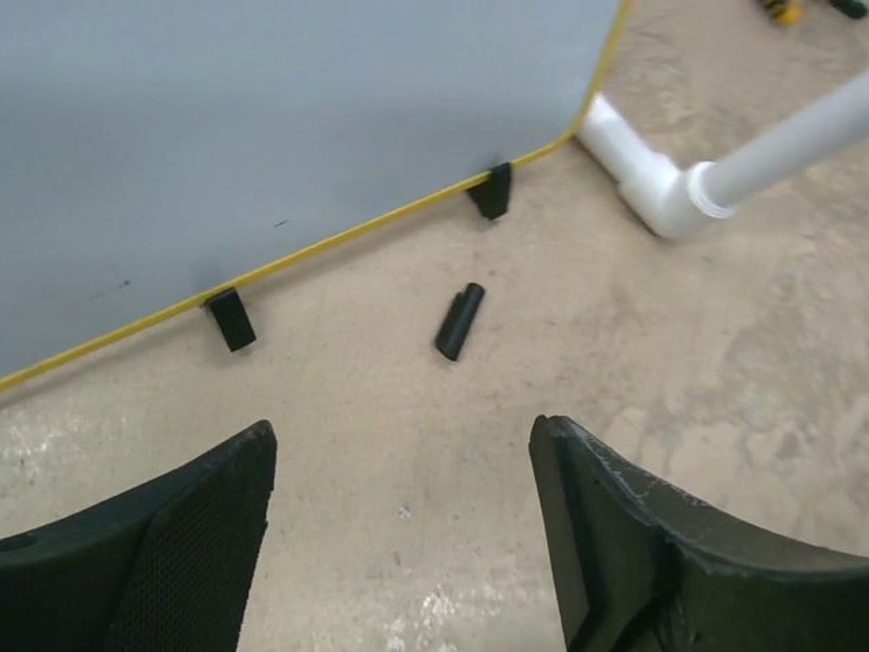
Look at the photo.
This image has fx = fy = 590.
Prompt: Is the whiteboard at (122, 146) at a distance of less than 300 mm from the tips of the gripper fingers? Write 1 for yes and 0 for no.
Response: 1

